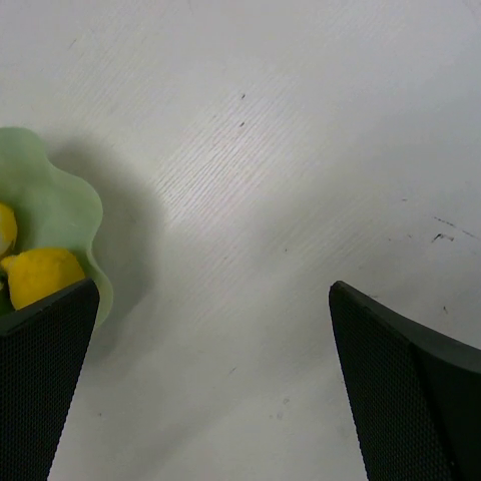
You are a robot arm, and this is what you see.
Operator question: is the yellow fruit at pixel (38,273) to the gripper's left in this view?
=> Yes
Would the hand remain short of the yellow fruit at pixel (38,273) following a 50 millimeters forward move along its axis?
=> Yes
